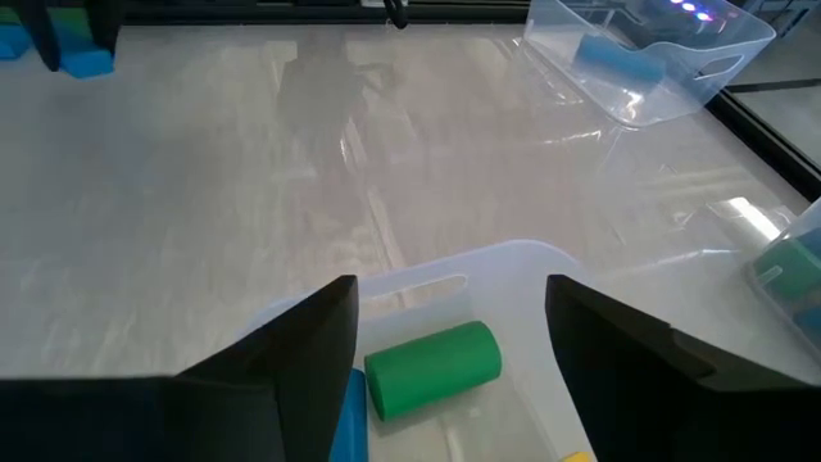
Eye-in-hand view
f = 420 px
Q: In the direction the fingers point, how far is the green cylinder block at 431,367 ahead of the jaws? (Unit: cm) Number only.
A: 5.9
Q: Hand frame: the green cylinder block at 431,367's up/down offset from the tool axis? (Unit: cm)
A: down by 6.8
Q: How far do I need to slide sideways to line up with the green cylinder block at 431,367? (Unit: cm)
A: left by 0.1
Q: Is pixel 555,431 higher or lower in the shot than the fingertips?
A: lower
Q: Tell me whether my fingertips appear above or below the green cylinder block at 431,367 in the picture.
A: above
